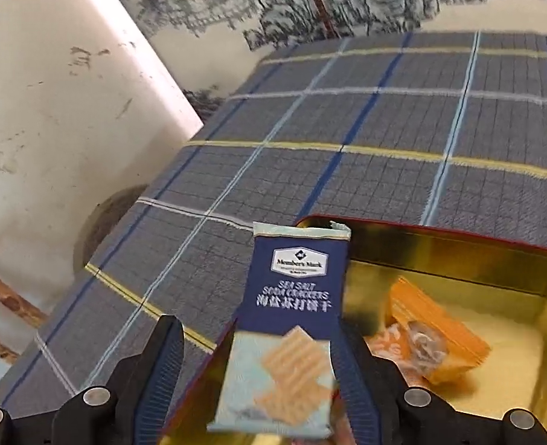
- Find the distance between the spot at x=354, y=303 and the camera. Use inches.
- approximately 9.4 in
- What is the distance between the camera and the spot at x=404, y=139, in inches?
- approximately 12.9 in
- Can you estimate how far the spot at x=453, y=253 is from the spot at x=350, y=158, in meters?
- approximately 0.166 m
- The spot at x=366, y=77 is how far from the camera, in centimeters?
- approximately 43.1 cm
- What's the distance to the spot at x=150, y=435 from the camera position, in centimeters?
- approximately 7.5 cm
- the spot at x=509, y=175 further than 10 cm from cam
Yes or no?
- yes
